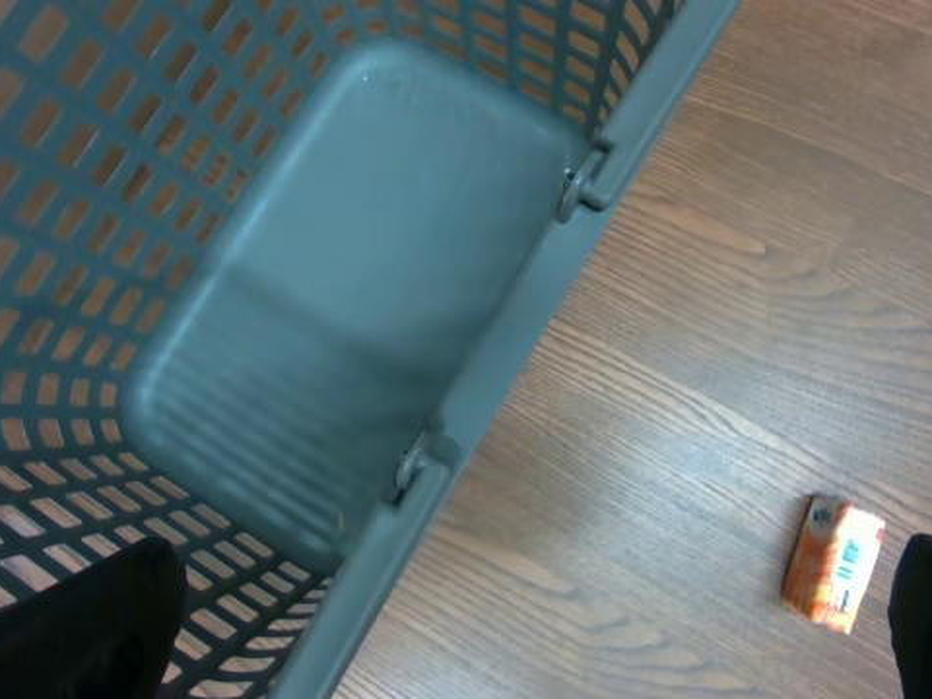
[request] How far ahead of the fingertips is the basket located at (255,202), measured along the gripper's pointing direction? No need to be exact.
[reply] 40 cm more.
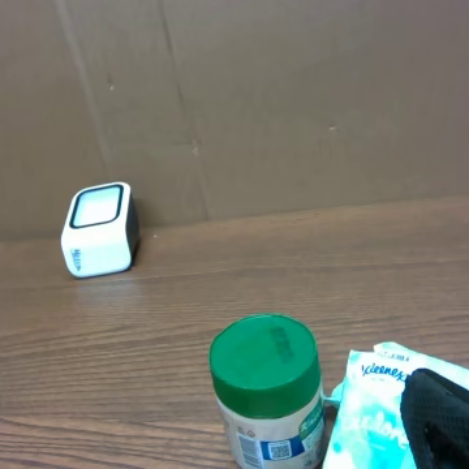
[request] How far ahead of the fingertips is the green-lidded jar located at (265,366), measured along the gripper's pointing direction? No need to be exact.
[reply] 11 cm more.
